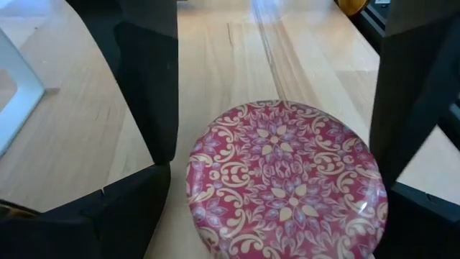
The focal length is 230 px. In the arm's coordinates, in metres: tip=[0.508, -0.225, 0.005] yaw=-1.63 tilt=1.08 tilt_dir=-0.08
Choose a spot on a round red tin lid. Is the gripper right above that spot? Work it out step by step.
Round red tin lid: pixel (287, 180)
Going straight down, the gripper lands at: (253, 172)
Offset right in the image ≈ 0.006 m
Offset up in the image ≈ -0.022 m
Image right, in the arm's axes = (cos(yaw), sin(yaw)) = (cos(-1.63), sin(-1.63)) = (-0.059, -0.998)
Image up, in the arm's axes = (-sin(yaw), cos(yaw)) = (0.998, -0.059)
Move = offset right × image right + offset up × image up = 0.006 × (-0.059, -0.998) + (-0.022) × (0.998, -0.059) = (-0.022, -0.005) m
Target = tip + move = (0.508, -0.225) + (-0.022, -0.005) = (0.486, -0.230) m
Distance to move = √((-0.022)² + (-0.005)²) = 0.023 m
Lined up (within 0.02 m)? 0.023 ≥ 0.02, so no
